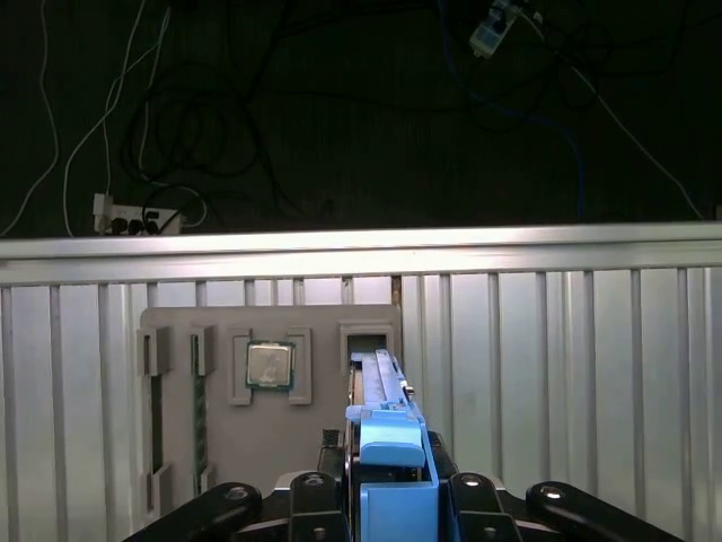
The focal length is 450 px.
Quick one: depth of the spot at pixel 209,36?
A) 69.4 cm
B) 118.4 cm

B) 118.4 cm

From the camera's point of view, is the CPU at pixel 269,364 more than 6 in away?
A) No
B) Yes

B) Yes

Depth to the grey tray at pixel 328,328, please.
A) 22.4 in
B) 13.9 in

B) 13.9 in

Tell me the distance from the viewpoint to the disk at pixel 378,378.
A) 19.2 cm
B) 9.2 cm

A) 19.2 cm

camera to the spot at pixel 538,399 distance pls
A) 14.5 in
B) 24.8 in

A) 14.5 in

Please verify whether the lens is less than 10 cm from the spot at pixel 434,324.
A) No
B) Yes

A) No

